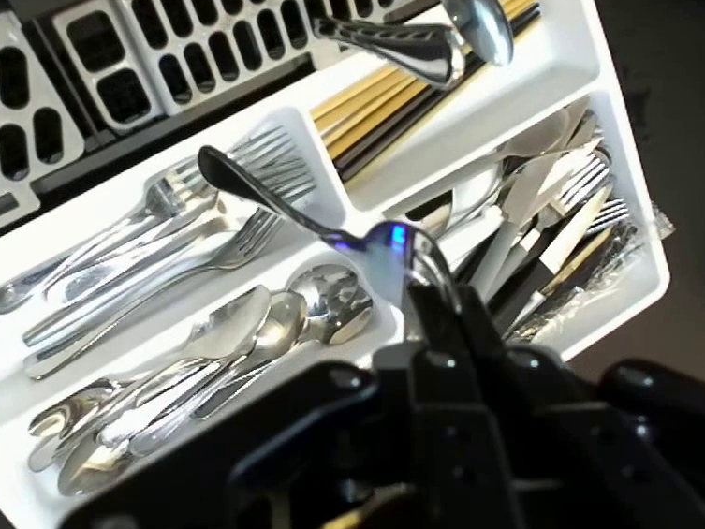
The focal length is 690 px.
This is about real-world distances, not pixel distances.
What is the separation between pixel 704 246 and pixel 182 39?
541mm

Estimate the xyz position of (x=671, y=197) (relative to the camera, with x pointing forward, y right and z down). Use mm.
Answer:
(620, 281, -59)

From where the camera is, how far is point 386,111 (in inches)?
19.14

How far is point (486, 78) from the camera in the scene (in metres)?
0.518

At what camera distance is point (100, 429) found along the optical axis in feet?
1.477

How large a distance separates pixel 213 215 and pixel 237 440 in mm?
360

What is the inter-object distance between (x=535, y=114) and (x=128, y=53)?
30.5 centimetres

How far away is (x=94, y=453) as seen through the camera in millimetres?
446

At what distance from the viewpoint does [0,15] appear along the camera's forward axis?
0.838 feet

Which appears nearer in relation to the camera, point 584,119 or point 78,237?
point 78,237

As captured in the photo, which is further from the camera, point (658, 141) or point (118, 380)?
point (658, 141)

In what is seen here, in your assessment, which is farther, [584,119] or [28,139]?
[584,119]

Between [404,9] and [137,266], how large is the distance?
0.761ft

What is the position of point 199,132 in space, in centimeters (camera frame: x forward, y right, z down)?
(43.4, -9.8, -8.4)

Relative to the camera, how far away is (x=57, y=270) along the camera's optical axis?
1.391 feet

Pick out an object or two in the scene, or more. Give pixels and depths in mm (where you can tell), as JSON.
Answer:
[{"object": "spoon", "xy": [474, 17], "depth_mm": 305}, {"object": "utensil handle", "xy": [403, 47]}, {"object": "silver fork", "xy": [321, 229]}]

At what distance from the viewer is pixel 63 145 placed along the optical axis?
0.287 m

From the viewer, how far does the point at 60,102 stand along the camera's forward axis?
0.914ft
